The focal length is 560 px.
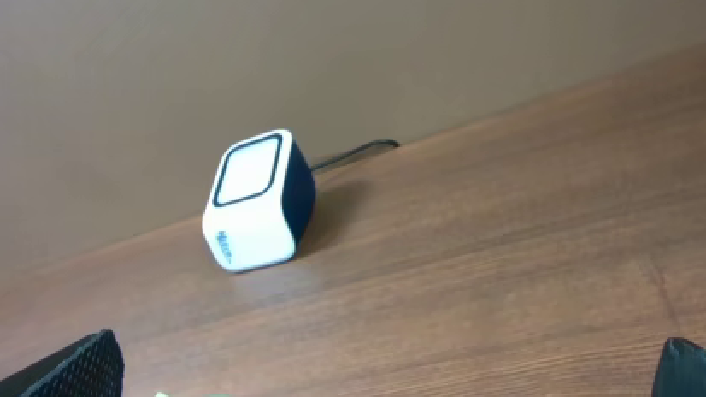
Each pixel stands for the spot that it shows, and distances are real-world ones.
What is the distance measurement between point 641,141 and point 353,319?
27.5 centimetres

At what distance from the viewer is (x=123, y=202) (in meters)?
0.742

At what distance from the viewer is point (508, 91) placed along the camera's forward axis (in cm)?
59.2

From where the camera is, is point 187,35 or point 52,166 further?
point 52,166

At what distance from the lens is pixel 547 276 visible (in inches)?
14.34

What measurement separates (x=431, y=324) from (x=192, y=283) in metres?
0.298

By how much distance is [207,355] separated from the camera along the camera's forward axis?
18.23 inches

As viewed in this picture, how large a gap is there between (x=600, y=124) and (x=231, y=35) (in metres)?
0.389

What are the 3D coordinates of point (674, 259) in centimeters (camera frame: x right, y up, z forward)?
(19.6, -3.7, 32.9)

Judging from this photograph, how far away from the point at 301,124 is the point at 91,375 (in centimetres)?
56.9

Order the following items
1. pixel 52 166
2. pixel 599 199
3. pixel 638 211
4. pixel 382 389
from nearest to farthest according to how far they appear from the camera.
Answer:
pixel 382 389 < pixel 638 211 < pixel 599 199 < pixel 52 166

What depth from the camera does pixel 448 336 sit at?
1.183 feet

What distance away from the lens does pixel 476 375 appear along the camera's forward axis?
0.325m

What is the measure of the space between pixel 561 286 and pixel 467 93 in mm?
302

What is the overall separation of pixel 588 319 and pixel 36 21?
0.627 meters

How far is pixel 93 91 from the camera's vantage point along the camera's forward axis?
2.157ft

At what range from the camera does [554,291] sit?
350 millimetres

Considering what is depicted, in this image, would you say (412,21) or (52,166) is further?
(52,166)

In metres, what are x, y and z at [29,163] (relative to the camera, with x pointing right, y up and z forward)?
(-0.408, 0.046, 0.725)

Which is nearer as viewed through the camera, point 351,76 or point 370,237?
point 370,237

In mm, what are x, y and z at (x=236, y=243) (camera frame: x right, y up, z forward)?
(-108, -42, 533)

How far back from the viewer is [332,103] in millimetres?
629

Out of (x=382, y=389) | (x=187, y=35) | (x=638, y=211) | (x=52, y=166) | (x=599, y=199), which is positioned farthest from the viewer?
(x=52, y=166)
